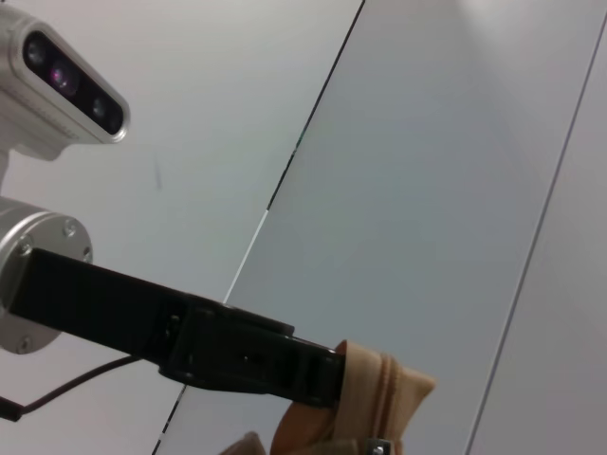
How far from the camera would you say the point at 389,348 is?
59.2 centimetres

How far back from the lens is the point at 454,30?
77.3 centimetres

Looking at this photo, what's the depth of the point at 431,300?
58.9 centimetres

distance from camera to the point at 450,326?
56.1 centimetres

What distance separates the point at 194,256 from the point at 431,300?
33.1 centimetres

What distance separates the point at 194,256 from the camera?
76.7 centimetres

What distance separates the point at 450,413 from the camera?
51.9 centimetres

